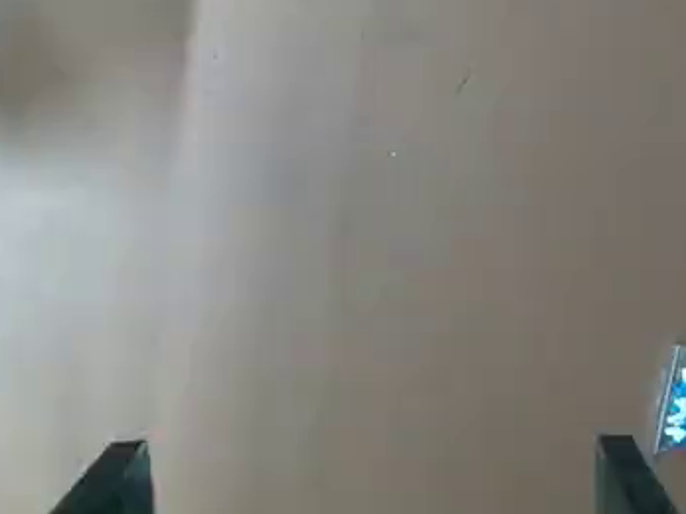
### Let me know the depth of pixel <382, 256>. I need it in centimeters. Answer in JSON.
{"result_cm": 61.9}

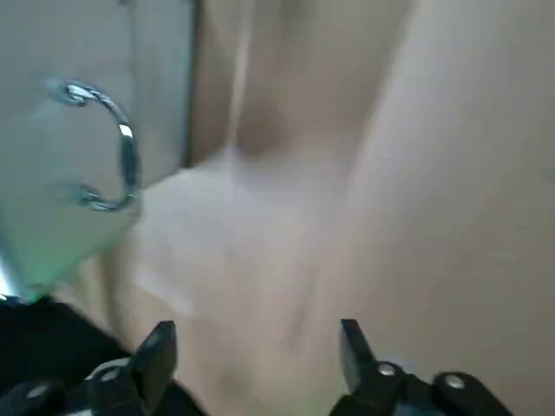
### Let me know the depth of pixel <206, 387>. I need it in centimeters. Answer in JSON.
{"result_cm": 76.6}

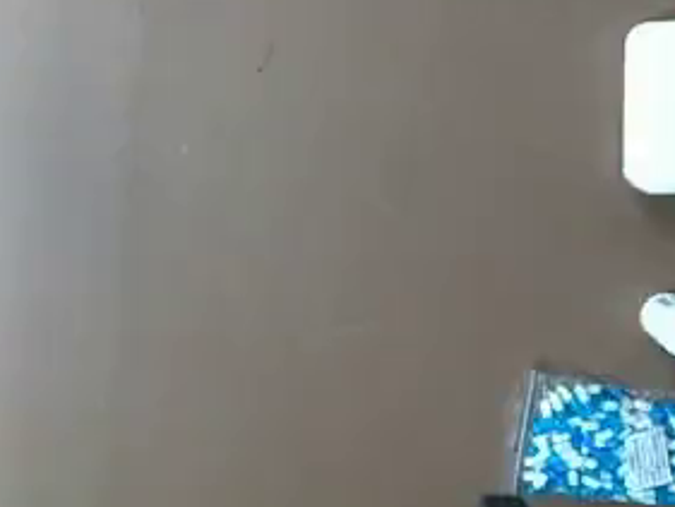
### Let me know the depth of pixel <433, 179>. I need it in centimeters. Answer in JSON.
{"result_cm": 61.9}

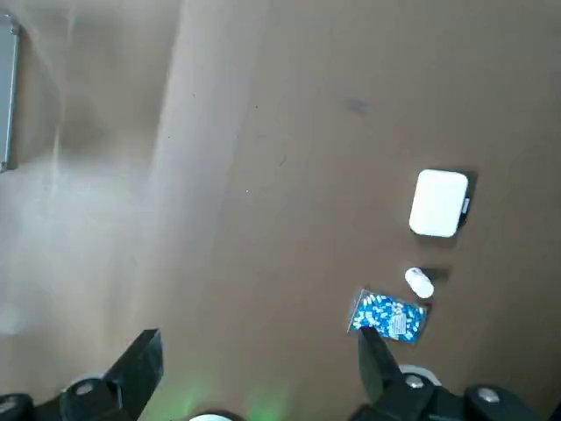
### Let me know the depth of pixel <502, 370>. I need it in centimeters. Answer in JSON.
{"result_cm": 67.9}

